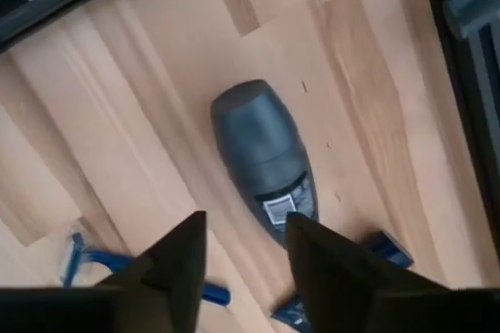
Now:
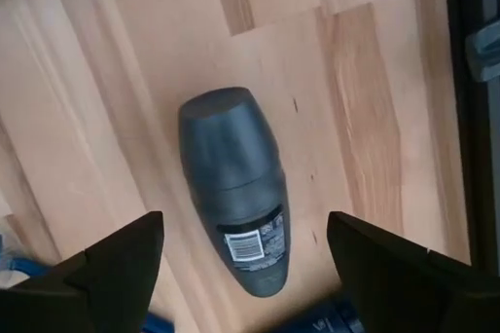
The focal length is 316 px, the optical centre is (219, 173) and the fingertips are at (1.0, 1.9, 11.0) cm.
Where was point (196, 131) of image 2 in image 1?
[227, 122]
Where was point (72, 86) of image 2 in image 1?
[118, 104]
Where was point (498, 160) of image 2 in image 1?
[488, 103]
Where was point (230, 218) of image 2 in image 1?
[264, 188]
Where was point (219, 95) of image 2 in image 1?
[242, 90]
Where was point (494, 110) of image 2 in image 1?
[478, 61]
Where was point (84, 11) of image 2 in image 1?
[117, 38]
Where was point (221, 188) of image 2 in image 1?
[254, 164]
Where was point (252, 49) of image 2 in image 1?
[261, 45]
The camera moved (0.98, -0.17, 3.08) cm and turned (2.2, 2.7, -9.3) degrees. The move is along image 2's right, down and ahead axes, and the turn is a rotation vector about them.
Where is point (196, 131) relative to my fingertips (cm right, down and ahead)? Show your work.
In image 1: (227, 122)
Lens distortion: small
With the camera's turn undone = (227, 122) rotated by (-2.2, -2.7, 9.3) degrees = (219, 135)
Shift in x = 219 - 196 = 23 px
Pixels from centre = 219 - 219 = 0 px
Depth = (focal length · move right - pixels from centre · move ahead) / shift = (316 · 0.98 - 0 · 3.08) / 23 = (309.68 - 0) / 23 = 309.68 / 23 = 13.5 cm
Right of the camera = (x - centre x) · depth / focal length = (196 - 219) · 13.5 / 316 = -1.0 cm
Down from the camera = (y - centre y) · depth / focal length = (131 - 173) · 13.5 / 316 = -1.8 cm
Offset = (right, down, depth) - fingertips = (-1.0, -1.8, 13.5) - (1.0, 1.9, 11.0) = (-2.0, -3.7, 2.5) cm
Between the fingers? no
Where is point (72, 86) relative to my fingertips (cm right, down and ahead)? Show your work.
In image 1: (118, 104)
Lens distortion: small
With the camera's turn undone = (118, 104) rotated by (-2.2, -2.7, 9.3) degrees = (114, 99)
Shift in x = 114 - 72 = 42 px
Pixels from centre = 114 - 219 = -105 px
Depth = (focal length · move right - pixels from centre · move ahead) / shift = (316 · 0.98 - (-105) · 3.08) / 42 = (309.68 - (-323.4)) / 42 = 633.08 / 42 = 15.1 cm
Right of the camera = (x - centre x) · depth / focal length = (72 - 219) · 15.1 / 316 = -7.0 cm
Down from the camera = (y - centre y) · depth / focal length = (86 - 173) · 15.1 / 316 = -4.2 cm
Offset = (right, down, depth) - fingertips = (-7.0, -4.2, 15.1) - (1.0, 1.9, 11.0) = (-8.0, -6.1, 4.1) cm
Between the fingers? no
